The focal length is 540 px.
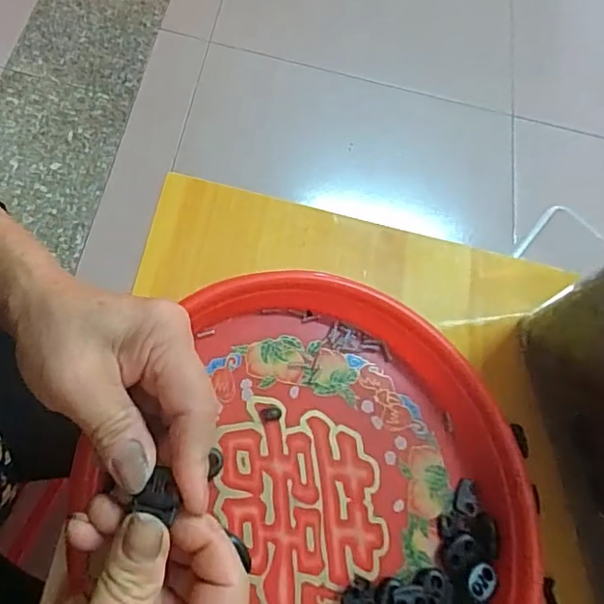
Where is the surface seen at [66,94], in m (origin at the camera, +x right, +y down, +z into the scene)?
(-0.433, -0.377, 0.880)

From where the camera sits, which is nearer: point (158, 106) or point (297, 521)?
point (297, 521)

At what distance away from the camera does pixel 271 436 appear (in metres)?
0.339

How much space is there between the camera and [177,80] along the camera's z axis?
937mm

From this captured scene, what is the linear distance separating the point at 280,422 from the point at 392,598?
0.321ft

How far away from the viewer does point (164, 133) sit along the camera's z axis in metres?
0.914

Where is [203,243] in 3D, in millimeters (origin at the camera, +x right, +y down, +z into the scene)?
(-70, -42, 369)

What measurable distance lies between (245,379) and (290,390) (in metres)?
0.028

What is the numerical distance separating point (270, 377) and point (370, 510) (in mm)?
87

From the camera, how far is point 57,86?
0.880 m

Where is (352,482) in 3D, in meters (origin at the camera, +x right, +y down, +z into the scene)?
(0.023, 0.096, 0.346)

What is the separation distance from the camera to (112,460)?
23.2 cm

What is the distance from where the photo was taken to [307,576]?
1.083ft

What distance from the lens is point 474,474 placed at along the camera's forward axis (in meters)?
0.363

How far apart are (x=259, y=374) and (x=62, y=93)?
79.3 cm

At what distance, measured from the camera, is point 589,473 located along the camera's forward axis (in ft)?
1.249

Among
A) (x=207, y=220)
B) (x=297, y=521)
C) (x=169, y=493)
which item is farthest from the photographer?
(x=207, y=220)

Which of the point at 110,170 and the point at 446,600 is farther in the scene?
the point at 110,170

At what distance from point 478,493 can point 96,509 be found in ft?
0.721

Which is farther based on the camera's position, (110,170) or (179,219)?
(110,170)

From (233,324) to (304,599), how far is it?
14.4 centimetres

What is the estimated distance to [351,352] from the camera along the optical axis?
362 millimetres

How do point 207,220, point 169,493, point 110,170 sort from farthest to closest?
point 110,170 → point 207,220 → point 169,493
